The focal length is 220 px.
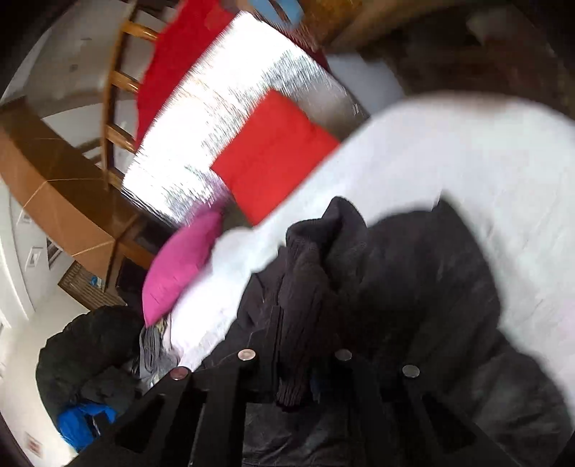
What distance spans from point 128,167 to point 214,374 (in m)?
1.245

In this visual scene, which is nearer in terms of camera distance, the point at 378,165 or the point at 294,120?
the point at 378,165

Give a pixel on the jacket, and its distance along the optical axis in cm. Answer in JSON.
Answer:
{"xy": [413, 287], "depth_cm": 14.5}

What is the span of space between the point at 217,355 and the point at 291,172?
0.526 m

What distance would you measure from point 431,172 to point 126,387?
978mm

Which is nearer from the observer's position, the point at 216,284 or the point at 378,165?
the point at 378,165

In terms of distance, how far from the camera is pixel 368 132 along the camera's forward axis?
44.7 cm

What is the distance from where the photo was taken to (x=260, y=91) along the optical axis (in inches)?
26.02

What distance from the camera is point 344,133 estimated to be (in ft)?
2.511

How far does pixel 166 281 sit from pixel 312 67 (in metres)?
0.879

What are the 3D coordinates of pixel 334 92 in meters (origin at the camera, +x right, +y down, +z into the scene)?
(0.164, -0.600, 0.659)

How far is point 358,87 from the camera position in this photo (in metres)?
0.657

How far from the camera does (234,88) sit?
0.643m

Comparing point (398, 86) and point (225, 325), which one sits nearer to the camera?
point (225, 325)

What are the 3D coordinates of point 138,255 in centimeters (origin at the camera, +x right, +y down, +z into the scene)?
(-69.7, 1.4, 84.1)

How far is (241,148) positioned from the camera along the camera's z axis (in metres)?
0.723

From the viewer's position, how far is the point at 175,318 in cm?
65.9

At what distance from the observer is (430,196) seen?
0.695 feet
